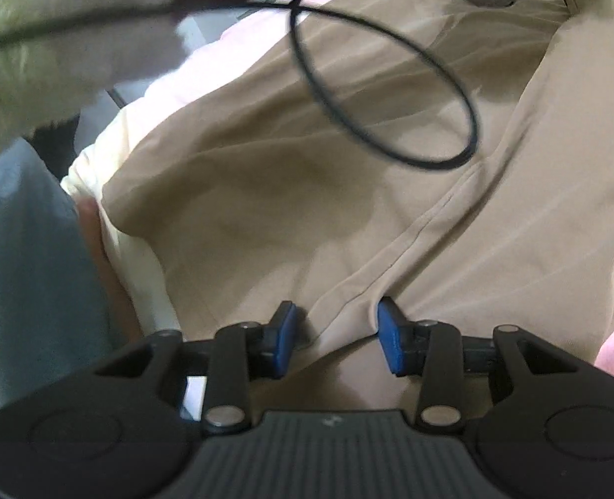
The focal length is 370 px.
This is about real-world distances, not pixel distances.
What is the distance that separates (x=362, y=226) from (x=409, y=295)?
4.5 centimetres

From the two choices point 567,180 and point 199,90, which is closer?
point 567,180

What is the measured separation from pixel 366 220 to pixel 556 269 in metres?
0.094

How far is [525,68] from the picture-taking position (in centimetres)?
18.9

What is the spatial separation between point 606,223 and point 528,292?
0.051 metres

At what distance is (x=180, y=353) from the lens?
86 millimetres

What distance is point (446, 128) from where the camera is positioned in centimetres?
19.1

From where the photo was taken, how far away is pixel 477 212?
6.17 inches

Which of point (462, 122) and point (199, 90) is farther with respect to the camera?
point (199, 90)

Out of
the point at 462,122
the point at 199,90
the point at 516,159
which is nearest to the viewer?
the point at 516,159

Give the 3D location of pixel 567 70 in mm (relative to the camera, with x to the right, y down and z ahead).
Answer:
(159, -109, 166)

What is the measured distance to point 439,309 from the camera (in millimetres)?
144

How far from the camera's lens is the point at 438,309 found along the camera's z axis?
0.145 meters

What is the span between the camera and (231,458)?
5.0 centimetres

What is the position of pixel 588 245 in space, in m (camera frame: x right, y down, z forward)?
(0.119, 0.000, 0.124)

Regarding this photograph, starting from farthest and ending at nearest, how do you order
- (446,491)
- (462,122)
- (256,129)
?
(256,129), (462,122), (446,491)

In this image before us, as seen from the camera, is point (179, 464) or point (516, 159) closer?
point (179, 464)

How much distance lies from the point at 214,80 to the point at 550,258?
1.141 feet

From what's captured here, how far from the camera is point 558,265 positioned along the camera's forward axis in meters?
0.127

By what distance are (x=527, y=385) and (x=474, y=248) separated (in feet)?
0.320

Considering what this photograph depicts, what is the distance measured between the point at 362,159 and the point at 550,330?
131mm

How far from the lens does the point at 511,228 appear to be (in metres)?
0.144

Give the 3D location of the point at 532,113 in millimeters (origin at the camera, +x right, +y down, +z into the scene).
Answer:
(123, -73, 164)
